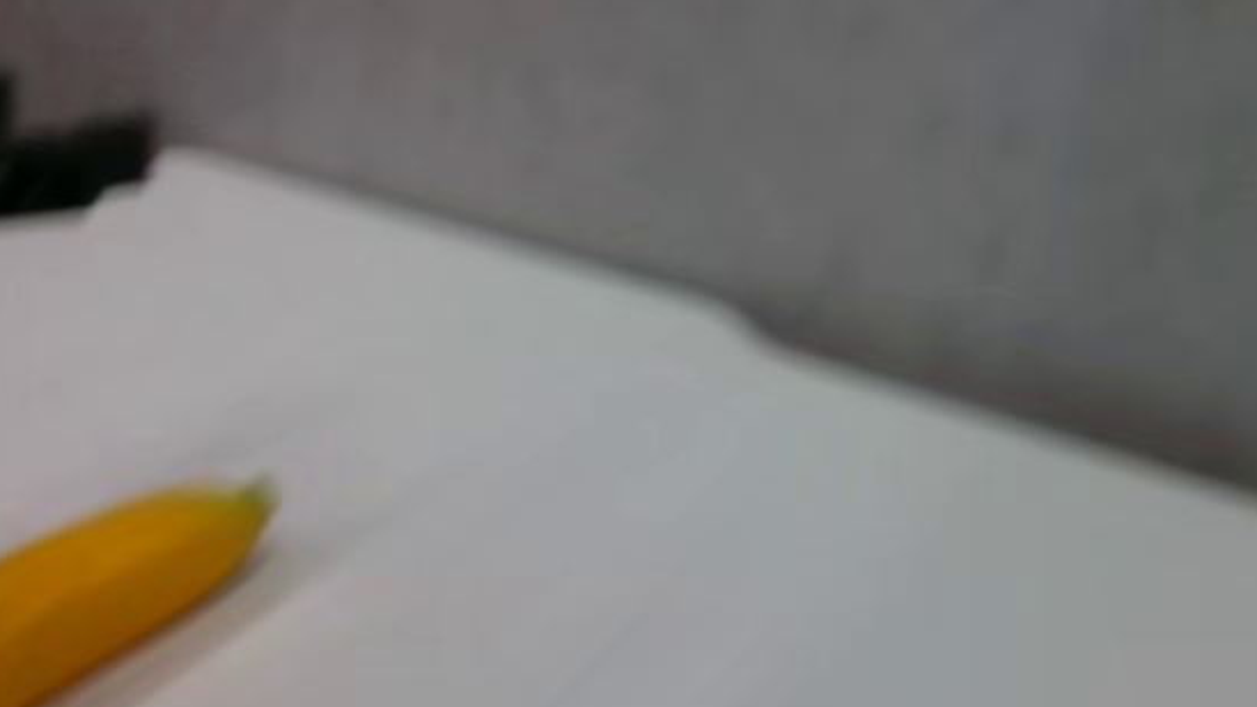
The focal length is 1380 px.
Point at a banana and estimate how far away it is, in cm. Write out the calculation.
Location: (44, 614)
Edges: (23, 548), (105, 659)
Size in the image = √((105 - 23)² + (659 - 548)²) = 138 px
True size ≈ 4.4 cm
Distance from the camera = focal length × true size / size in the image = 1380 × 4.4 / 138 = 44.0 cm
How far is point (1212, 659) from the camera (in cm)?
41.8
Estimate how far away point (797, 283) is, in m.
0.62
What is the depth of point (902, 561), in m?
0.47
